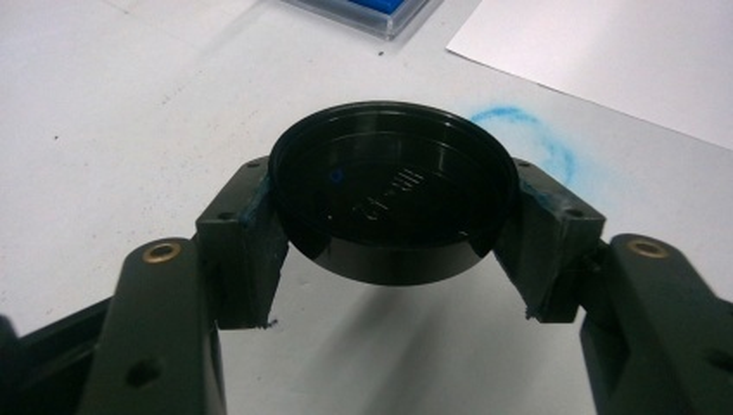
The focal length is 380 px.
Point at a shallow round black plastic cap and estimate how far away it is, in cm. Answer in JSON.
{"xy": [393, 201], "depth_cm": 10.1}
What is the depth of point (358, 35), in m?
0.20
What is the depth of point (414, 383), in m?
0.12
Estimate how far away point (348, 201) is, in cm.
10.2
